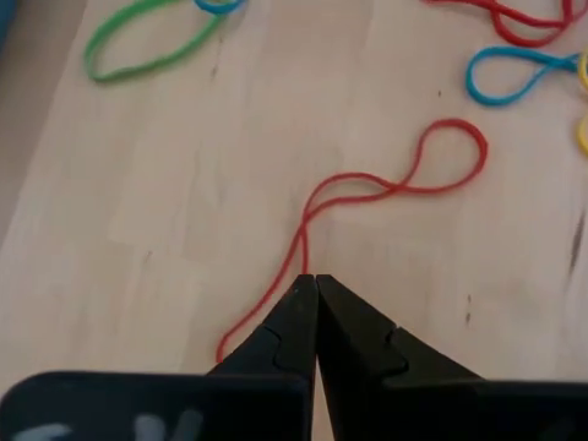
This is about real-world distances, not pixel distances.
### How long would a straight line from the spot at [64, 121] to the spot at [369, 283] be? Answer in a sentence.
Taking depth into account, the spot at [64, 121] and the spot at [369, 283] are 15.6 cm apart.

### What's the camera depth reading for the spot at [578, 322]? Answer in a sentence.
The distance from the camera to the spot at [578, 322] is 15.8 cm.

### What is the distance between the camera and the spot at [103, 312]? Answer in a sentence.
In this image, the depth of the spot at [103, 312] is roughly 16.0 cm.

